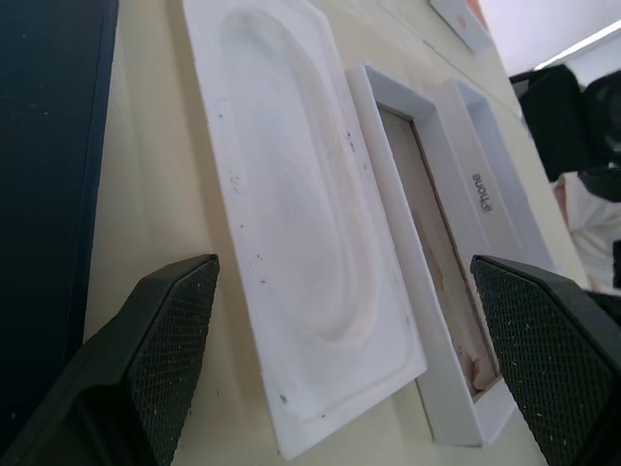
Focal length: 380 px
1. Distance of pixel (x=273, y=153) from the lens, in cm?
It's 13.7 cm away.
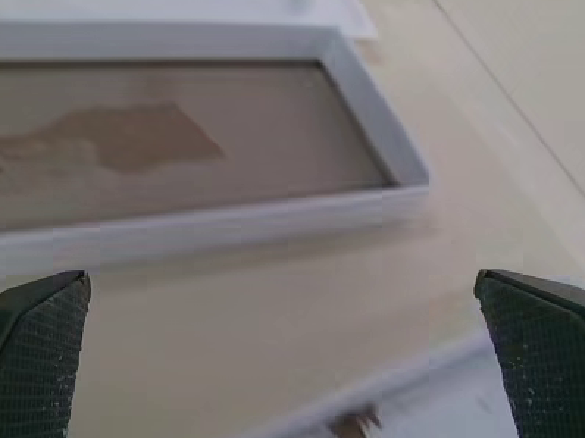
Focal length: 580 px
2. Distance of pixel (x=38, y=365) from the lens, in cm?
It's 7.3 cm away.
